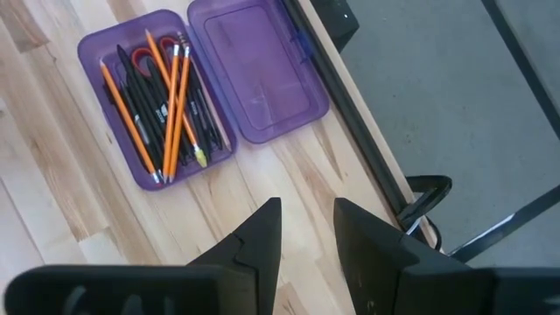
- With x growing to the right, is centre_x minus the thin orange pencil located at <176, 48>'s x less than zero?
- no
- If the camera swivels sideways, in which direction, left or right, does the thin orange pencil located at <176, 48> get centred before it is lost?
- left
